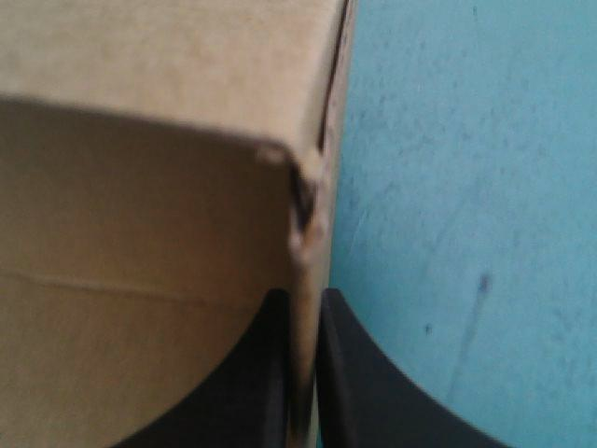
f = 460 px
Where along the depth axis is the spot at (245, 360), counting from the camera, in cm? approximately 8.4 centimeters
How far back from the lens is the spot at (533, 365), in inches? approximately 9.4 inches
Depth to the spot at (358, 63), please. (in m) approximately 0.255 meters
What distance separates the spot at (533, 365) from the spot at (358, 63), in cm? approximately 18.3 centimeters
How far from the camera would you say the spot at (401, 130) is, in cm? approximately 25.1 centimeters
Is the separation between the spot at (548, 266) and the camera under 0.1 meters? no
